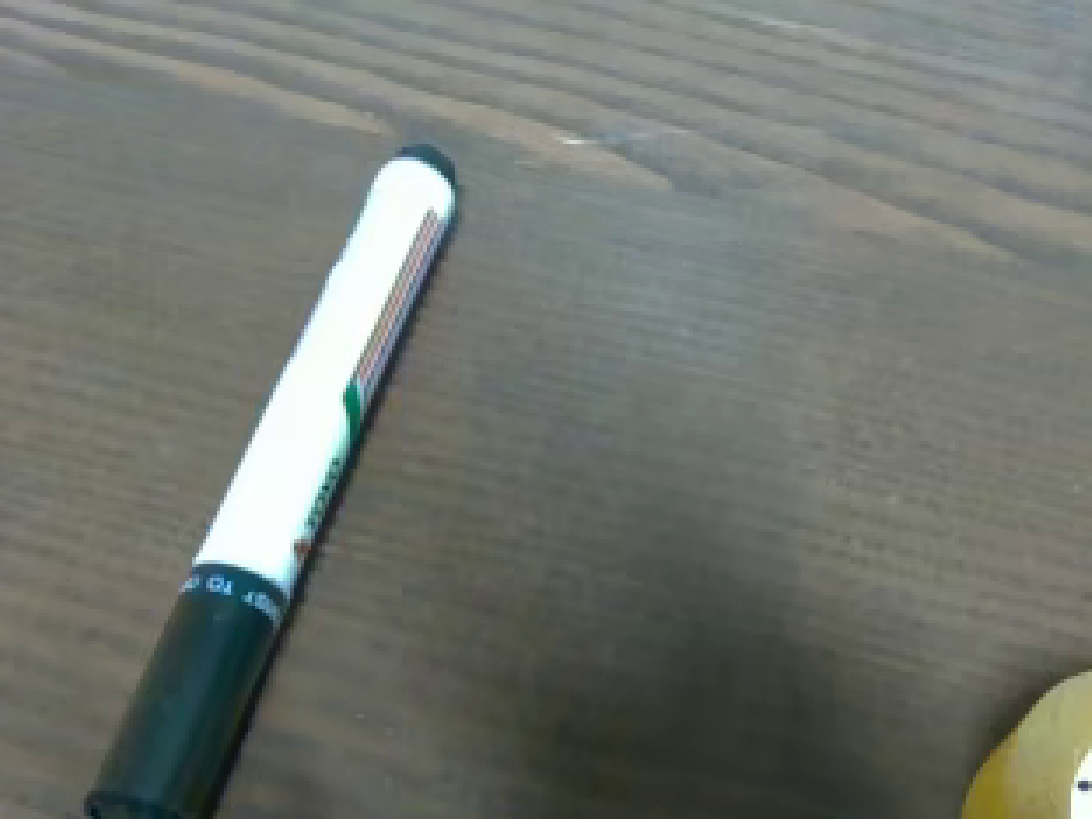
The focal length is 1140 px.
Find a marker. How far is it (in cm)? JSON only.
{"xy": [155, 796], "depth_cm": 15.4}
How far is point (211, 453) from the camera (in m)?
0.197
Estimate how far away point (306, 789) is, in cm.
16.7
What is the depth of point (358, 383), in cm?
19.8
